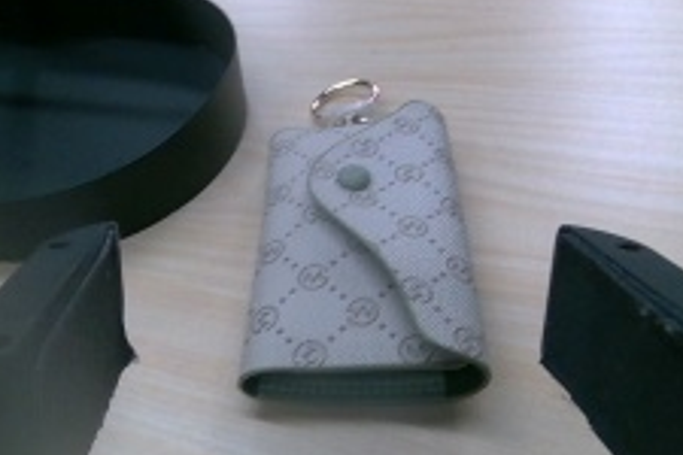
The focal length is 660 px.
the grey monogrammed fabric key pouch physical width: 5.9 centimeters
